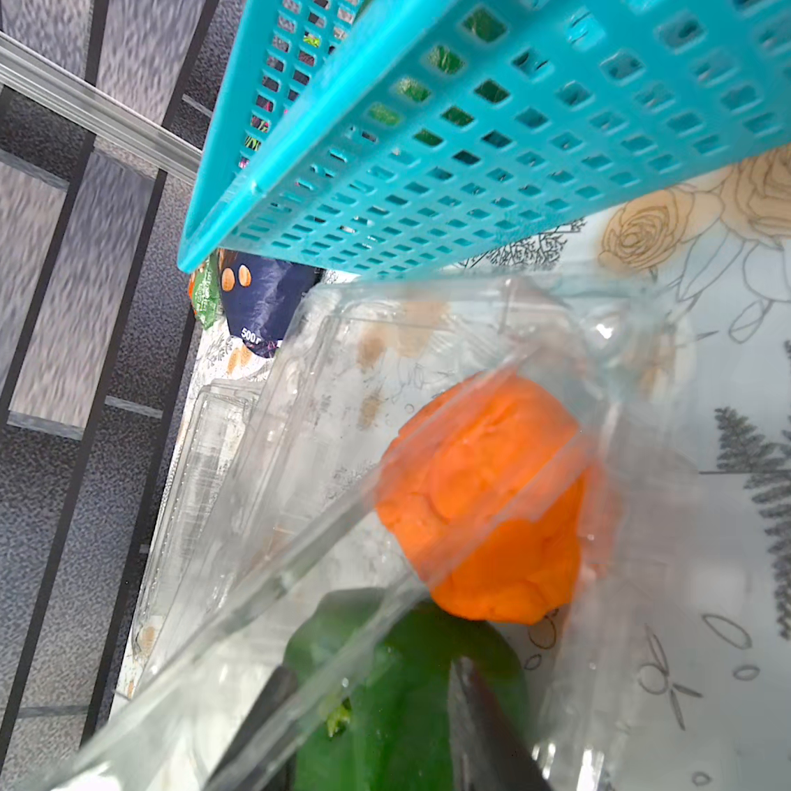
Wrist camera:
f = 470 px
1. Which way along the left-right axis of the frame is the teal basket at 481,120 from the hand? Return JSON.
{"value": "right"}
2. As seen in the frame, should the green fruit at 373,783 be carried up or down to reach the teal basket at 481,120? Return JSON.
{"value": "up"}
